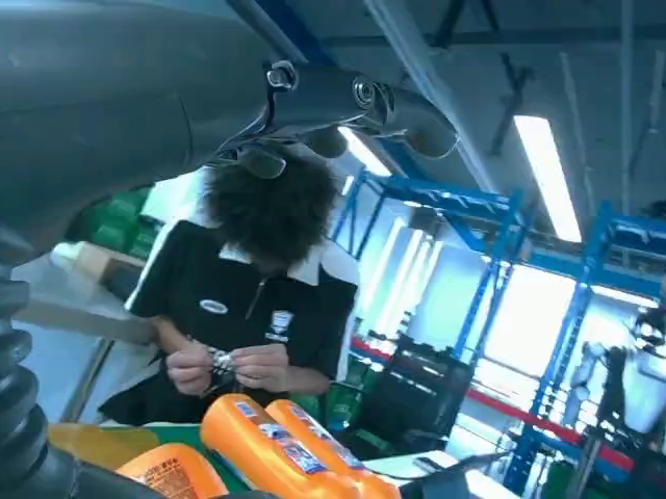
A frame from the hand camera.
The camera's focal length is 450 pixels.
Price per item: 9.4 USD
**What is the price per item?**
9.4 USD

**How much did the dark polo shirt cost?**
The photo can't show what the shirt cost.

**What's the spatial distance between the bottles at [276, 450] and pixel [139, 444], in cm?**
17.3 centimetres

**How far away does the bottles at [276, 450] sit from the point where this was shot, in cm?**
52.6 centimetres

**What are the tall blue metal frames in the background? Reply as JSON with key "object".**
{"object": "shelving racks"}

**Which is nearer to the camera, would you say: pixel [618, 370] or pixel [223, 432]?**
Pixel [223, 432]

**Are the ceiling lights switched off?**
No, they're on.

